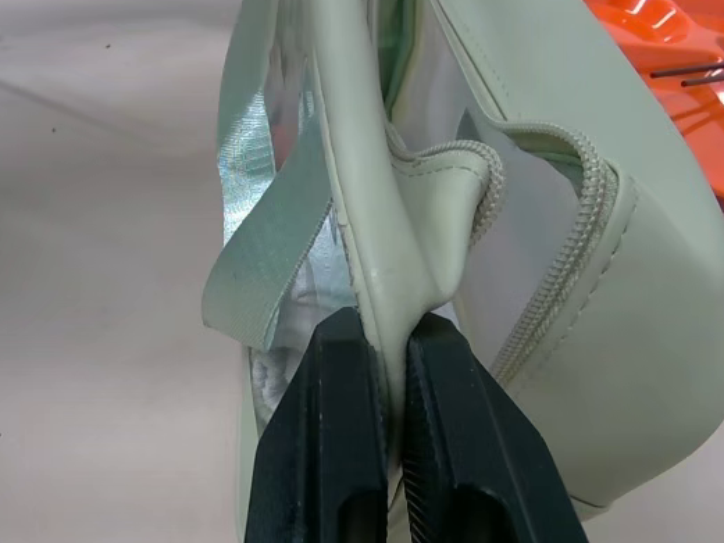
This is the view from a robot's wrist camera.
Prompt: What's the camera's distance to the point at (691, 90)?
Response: 18.5 inches

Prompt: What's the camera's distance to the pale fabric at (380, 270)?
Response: 3.3 inches

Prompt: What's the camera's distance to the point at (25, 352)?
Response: 8.6 inches

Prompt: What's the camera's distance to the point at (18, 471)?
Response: 7.5 inches

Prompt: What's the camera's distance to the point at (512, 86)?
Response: 4.8 inches

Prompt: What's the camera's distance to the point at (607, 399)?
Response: 4.1 inches

